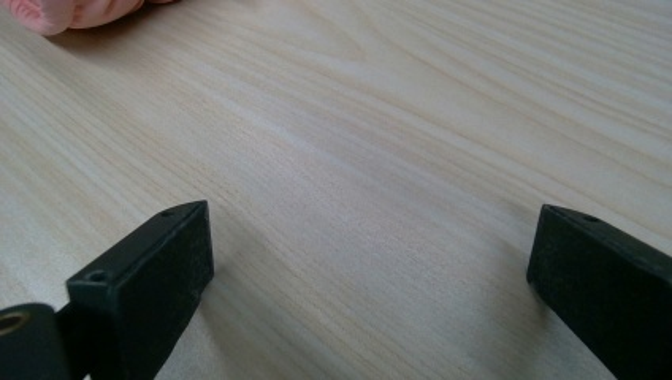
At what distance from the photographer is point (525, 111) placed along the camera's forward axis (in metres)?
0.126

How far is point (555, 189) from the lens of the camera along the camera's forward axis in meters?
0.111

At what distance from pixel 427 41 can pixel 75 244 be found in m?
0.146

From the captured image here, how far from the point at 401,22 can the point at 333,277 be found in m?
0.114

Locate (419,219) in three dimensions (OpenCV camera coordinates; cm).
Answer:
(2.6, 0.9, 10.6)

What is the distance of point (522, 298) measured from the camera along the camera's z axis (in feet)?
0.312

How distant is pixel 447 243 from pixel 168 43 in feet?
0.443

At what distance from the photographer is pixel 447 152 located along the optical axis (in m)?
0.118

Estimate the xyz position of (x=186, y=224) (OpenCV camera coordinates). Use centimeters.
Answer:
(-3.1, 0.7, 7.1)

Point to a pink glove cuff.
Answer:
(72, 13)

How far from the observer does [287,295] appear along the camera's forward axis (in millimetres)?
96

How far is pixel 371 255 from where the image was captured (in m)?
0.101

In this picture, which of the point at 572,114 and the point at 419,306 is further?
the point at 572,114

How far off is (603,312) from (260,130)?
0.106 metres

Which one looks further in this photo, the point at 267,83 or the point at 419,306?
the point at 267,83

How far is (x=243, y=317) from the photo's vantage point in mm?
93

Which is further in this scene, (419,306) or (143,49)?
(143,49)

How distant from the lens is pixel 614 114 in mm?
125
